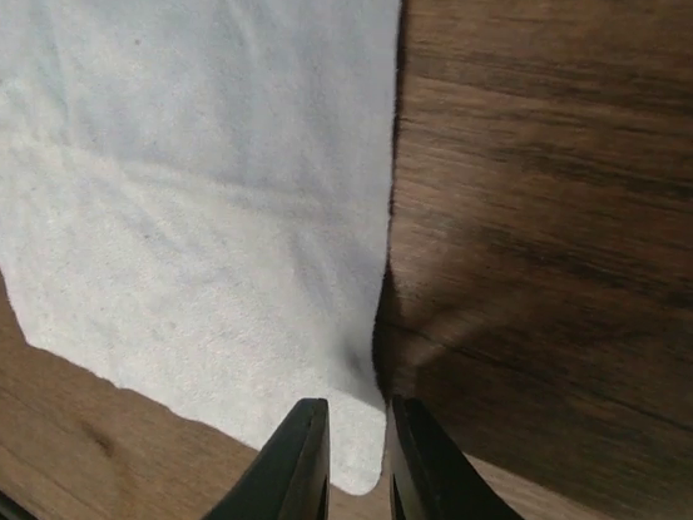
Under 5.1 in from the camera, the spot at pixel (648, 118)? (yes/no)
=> Yes.
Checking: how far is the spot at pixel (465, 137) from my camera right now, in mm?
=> The depth is 74 mm.
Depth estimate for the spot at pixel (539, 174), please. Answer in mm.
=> Estimated at 71 mm.
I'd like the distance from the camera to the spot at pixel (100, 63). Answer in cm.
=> Approximately 10.5 cm.
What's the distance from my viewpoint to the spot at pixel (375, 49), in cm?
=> Roughly 7.5 cm.
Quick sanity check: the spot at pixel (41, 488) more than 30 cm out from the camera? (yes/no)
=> No.
